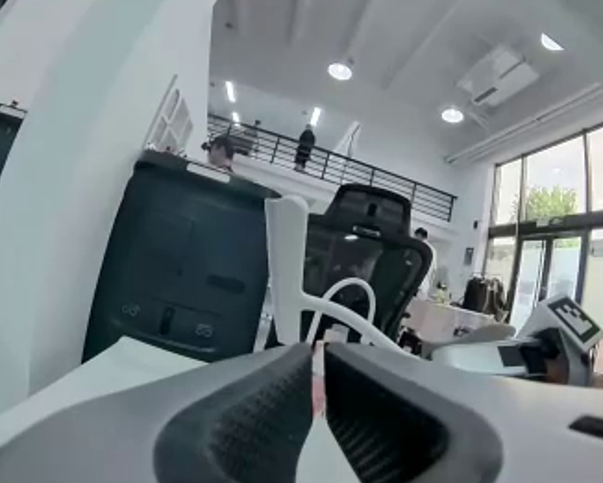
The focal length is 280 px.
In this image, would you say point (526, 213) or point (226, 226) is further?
point (526, 213)

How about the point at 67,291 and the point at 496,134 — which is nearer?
the point at 67,291

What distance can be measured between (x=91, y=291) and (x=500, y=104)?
6.897m

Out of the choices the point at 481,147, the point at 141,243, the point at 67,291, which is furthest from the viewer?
the point at 481,147

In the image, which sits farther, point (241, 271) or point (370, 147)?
point (370, 147)

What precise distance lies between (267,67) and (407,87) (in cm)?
322.0

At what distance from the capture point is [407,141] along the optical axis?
609.2cm

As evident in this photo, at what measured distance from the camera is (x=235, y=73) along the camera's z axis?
5.593 meters

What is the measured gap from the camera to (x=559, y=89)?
11.161 ft

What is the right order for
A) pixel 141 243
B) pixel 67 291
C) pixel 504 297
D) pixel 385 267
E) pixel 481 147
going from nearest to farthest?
pixel 67 291 < pixel 141 243 < pixel 385 267 < pixel 504 297 < pixel 481 147

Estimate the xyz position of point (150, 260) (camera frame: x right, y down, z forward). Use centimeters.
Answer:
(-43.5, 6.0, 76.1)

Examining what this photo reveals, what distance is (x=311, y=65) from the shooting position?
553.6 cm

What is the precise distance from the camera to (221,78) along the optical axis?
5652 millimetres

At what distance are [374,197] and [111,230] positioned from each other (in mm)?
840

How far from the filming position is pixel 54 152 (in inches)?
18.07

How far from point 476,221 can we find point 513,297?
1.902 m

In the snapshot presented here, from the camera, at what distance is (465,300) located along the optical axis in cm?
501.6

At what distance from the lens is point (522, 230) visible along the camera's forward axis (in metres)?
4.776

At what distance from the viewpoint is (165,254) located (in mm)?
769

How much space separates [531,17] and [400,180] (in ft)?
13.991

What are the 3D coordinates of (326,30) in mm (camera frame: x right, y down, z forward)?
(502, -4324, 4783)

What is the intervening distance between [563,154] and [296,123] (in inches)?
225.95

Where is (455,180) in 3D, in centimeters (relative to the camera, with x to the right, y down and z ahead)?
(384.0, -145.6, 627.4)
